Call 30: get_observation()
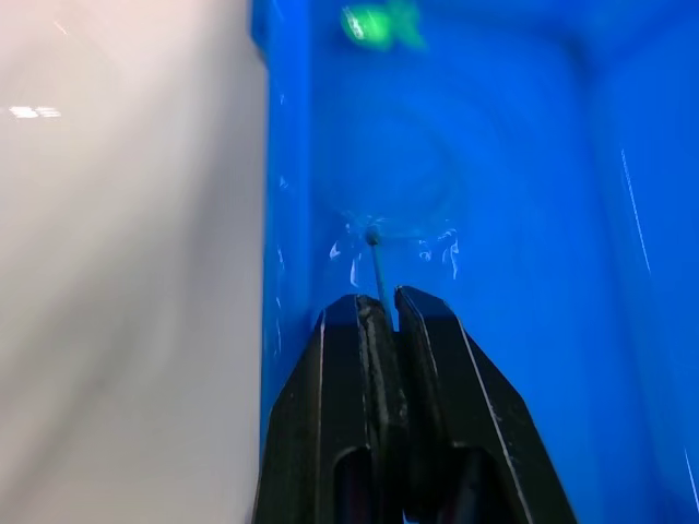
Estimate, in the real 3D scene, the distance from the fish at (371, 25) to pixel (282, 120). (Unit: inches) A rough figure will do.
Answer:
4 inches
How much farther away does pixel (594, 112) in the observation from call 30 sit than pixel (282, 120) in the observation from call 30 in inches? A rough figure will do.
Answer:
4 inches
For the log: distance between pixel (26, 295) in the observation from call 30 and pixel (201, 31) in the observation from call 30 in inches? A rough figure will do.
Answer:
5 inches
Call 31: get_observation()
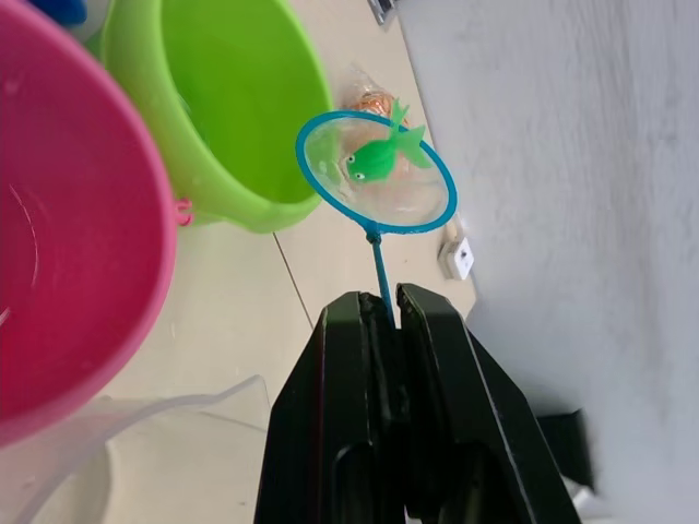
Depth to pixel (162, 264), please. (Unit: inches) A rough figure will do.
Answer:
6 inches
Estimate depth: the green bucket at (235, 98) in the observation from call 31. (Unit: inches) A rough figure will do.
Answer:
10 inches
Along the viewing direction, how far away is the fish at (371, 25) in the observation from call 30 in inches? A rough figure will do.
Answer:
7 inches
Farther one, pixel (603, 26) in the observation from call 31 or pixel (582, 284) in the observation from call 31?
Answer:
pixel (582, 284) in the observation from call 31
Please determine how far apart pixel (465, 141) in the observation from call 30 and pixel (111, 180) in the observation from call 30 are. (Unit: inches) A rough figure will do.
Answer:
6 inches
